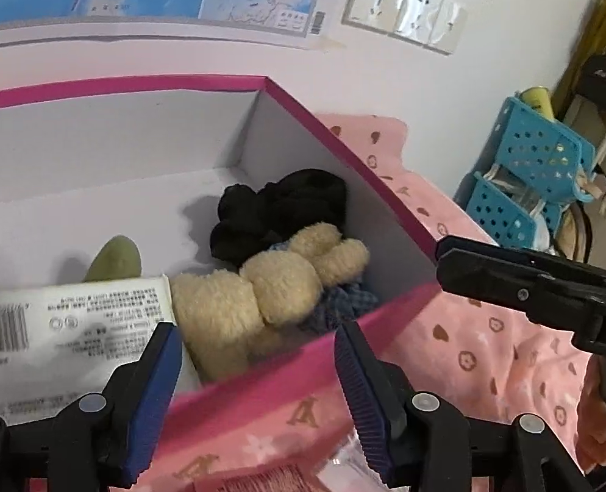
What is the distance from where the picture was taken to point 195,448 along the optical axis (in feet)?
0.62

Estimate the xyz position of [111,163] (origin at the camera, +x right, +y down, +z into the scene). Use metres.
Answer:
(-0.165, -0.072, 0.292)

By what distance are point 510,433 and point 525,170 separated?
886 millimetres

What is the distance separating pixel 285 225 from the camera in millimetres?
261

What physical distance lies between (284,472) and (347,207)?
188 millimetres

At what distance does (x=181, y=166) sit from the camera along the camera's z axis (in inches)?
13.50

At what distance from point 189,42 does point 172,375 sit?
0.32 m

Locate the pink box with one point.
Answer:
(294,370)

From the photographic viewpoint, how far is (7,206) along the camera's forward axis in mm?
241

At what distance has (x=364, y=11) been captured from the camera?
0.38 metres

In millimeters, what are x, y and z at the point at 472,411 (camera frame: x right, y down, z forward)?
(143, 135, 266)

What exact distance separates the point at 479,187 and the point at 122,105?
85.2cm

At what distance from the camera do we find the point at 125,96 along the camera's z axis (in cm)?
25.3

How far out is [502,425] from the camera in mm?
73

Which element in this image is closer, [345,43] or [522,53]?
[345,43]

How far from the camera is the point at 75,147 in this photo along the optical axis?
25.7 centimetres

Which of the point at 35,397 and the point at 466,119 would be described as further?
the point at 466,119

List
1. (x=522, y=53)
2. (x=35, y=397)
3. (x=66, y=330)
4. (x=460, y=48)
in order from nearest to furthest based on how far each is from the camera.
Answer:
1. (x=35, y=397)
2. (x=66, y=330)
3. (x=460, y=48)
4. (x=522, y=53)
